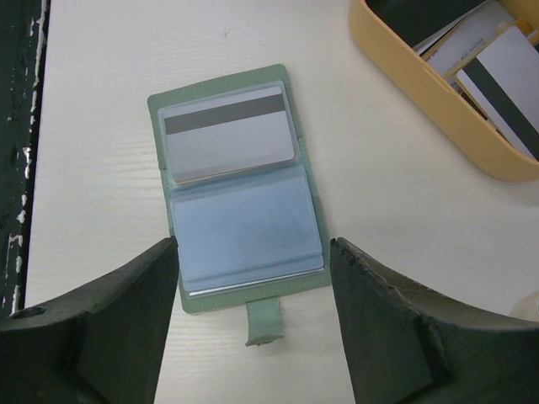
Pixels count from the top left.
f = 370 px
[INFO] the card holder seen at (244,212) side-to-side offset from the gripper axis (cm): left 0.7
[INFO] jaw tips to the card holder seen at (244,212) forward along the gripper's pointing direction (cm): 6.8
